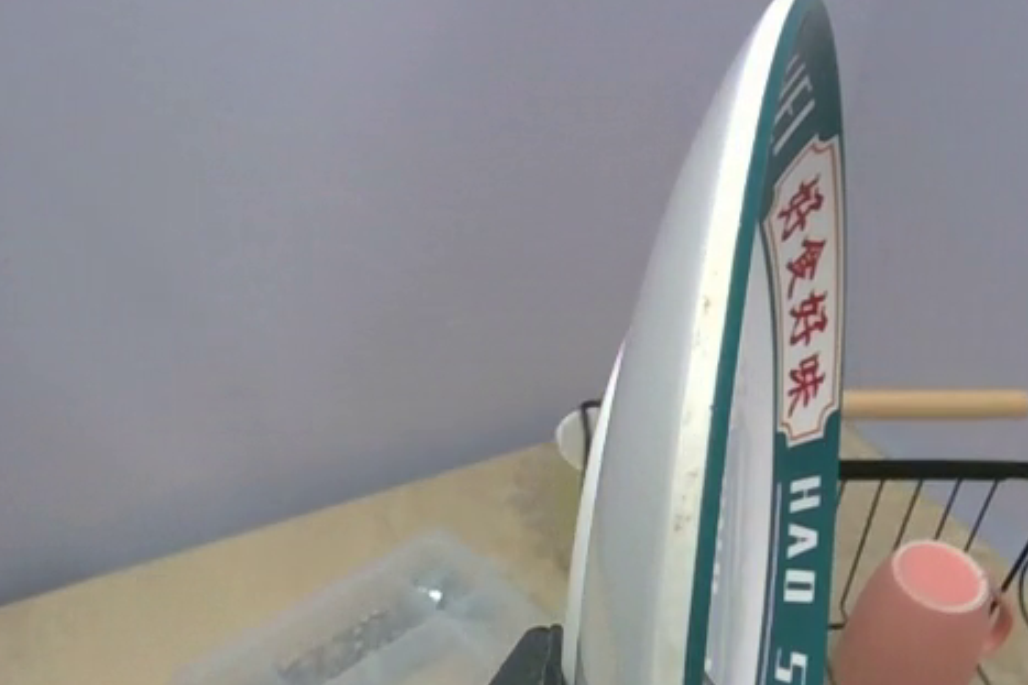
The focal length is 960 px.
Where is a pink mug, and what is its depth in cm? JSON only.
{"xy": [932, 617], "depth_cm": 54.2}
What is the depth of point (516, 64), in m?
0.651
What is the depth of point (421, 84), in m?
0.624
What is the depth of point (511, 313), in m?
0.765
